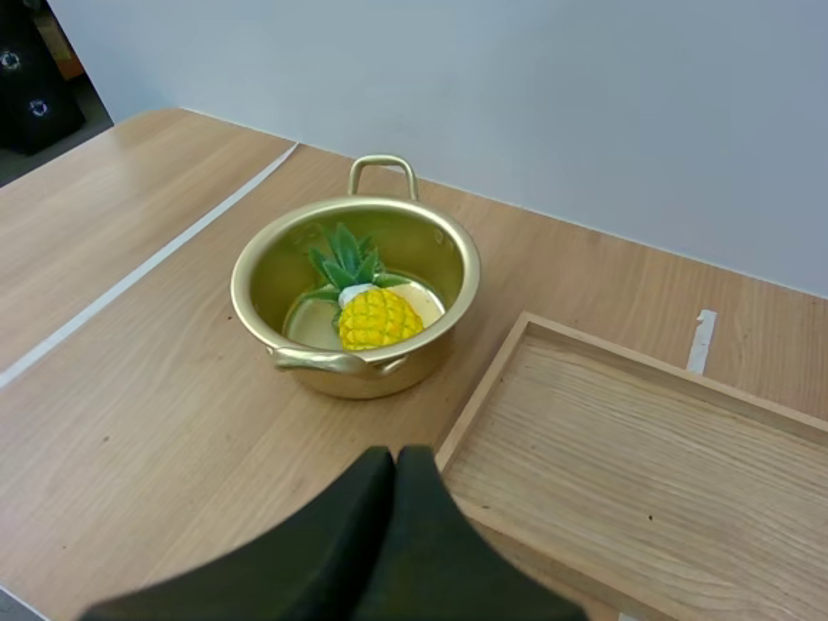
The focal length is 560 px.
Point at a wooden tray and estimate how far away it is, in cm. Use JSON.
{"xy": [740, 523], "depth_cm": 32.4}
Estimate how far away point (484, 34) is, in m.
0.438
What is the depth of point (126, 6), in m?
0.591
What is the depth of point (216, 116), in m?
0.651
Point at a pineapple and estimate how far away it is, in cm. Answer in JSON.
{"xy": [376, 316], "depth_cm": 36.9}
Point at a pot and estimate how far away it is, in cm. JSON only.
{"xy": [423, 244], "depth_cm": 43.3}
